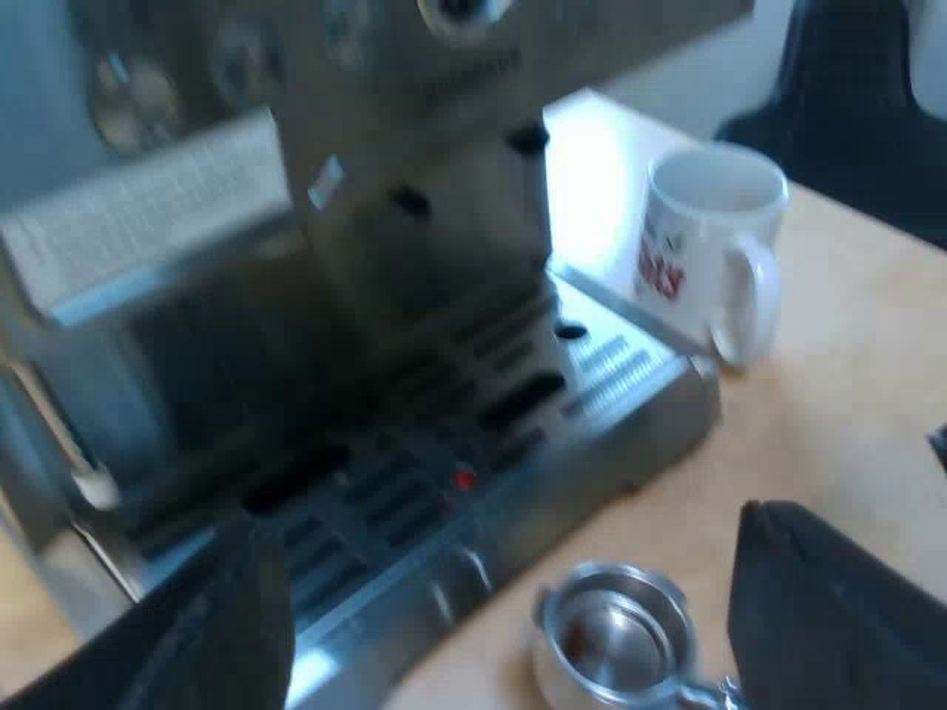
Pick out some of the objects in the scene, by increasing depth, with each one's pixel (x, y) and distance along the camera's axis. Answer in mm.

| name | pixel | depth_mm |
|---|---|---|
| metal portafilter | [611, 636] | 369 |
| silver espresso machine | [284, 265] | 401 |
| white mug | [709, 271] | 521 |
| black chair | [842, 117] | 1191 |

